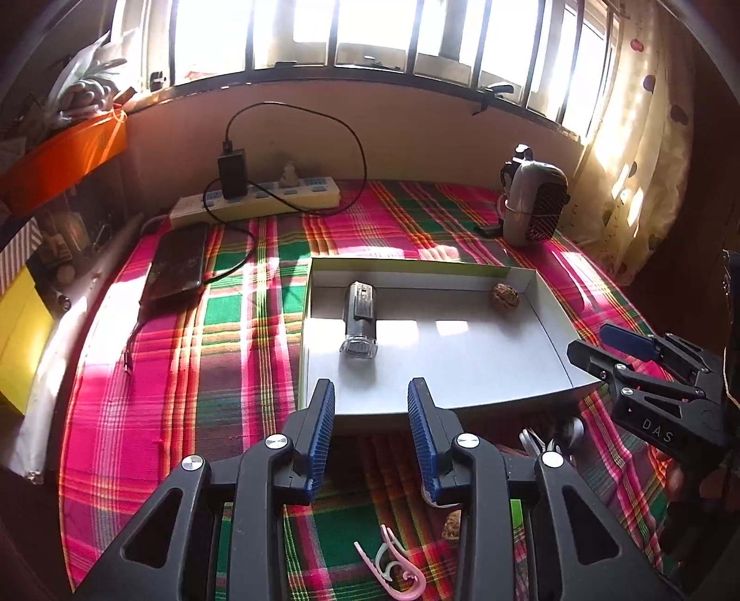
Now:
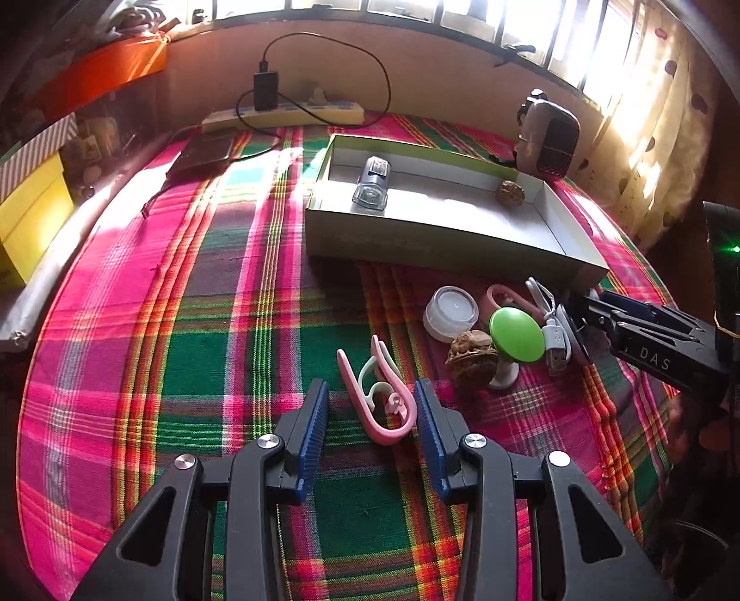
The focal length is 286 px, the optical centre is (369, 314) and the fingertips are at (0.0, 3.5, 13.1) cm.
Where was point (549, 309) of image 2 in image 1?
[540, 450]
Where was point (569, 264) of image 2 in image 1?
[559, 396]
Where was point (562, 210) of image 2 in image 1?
[555, 305]
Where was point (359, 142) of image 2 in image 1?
[339, 262]
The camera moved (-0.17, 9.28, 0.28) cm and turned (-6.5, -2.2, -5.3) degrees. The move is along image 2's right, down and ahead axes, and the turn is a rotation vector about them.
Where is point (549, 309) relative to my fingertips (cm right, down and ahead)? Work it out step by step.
Match in image 1: (540, 450)
Lens distortion: too large to triangulate
Estimated depth ≈ 15.0 cm
Right of the camera ≈ 11.0 cm
Down from the camera ≈ -0.3 cm
From the fingertips = (right, down, depth) − fingertips = (11.0, -0.3, 15.0) − (0.0, 3.5, 13.1) = (11.0, -3.8, 1.9) cm
Would the fingertips close on that exact spot? no
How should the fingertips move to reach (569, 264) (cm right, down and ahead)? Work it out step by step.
Match in image 1: (559, 396)
Lens distortion: too large to triangulate
Estimated depth ≈ 17.6 cm
Right of the camera ≈ 15.1 cm
Down from the camera ≈ -3.8 cm
From the fingertips = (right, down, depth) − fingertips = (15.1, -3.8, 17.6) − (0.0, 3.5, 13.1) = (15.1, -7.3, 4.5) cm
Would the fingertips close on that exact spot? no
